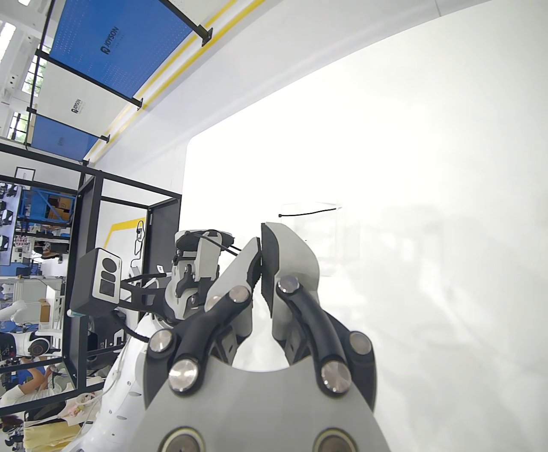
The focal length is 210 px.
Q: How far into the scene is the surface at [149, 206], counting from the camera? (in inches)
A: Maybe 48.0 inches.
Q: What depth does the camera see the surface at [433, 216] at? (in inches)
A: Roughly 9.9 inches from the viewpoint.
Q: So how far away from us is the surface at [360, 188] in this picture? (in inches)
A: 12.3 inches from the camera.
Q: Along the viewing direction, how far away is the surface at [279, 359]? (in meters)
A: Roughly 0.346 meters from the viewpoint.
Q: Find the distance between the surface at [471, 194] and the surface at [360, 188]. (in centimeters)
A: It comes to 13.3 centimeters.
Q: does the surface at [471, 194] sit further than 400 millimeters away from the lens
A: No.
